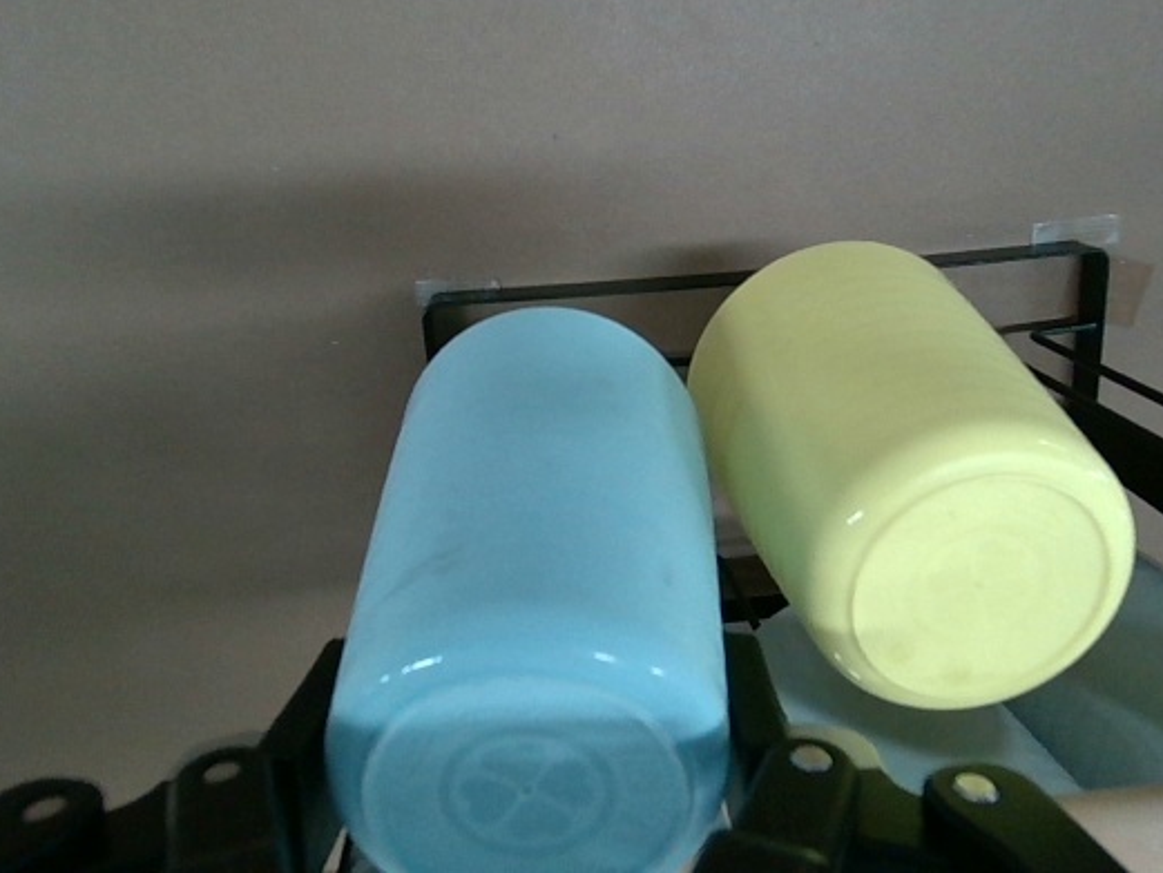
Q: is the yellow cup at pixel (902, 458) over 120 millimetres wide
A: nope
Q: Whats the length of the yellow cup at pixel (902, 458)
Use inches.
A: 3.9 inches
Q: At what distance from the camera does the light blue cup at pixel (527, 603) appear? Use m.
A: 0.118 metres
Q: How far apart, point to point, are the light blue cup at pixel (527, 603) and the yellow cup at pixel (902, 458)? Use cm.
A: 6.2 centimetres
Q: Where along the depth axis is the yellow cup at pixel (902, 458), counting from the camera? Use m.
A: 0.135 metres
